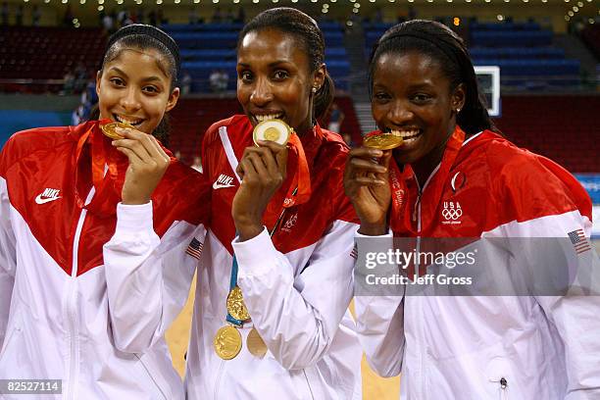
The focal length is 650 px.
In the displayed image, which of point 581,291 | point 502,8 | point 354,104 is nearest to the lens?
point 581,291

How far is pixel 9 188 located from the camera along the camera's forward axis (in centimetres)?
165

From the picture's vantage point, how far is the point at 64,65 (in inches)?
678

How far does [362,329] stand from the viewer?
5.14 feet

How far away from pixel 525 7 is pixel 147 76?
21.3m

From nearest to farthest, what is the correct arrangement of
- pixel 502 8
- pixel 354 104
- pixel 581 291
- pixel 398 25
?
pixel 581 291, pixel 398 25, pixel 354 104, pixel 502 8

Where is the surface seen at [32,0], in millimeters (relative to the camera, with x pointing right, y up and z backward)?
(-8322, 6215, -20219)

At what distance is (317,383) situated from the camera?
163 centimetres

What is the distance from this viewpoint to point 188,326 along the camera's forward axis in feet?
16.1

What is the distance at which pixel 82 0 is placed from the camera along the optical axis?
2020 centimetres

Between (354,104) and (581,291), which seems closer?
(581,291)

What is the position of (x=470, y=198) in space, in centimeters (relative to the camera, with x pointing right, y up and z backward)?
(38, 0, -145)

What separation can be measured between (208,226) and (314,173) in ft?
1.06

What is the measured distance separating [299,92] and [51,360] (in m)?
0.87

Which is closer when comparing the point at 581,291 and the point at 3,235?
the point at 581,291

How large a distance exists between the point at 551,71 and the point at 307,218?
17.3 m

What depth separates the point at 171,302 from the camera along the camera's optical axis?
162 cm

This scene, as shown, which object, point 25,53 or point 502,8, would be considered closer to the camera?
point 25,53

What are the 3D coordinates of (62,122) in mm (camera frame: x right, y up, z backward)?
(-5016, 1644, -13695)

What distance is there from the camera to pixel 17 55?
55.8 ft

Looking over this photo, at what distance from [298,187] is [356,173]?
159 mm

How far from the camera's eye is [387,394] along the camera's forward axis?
3.79 meters

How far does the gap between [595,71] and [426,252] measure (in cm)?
1763
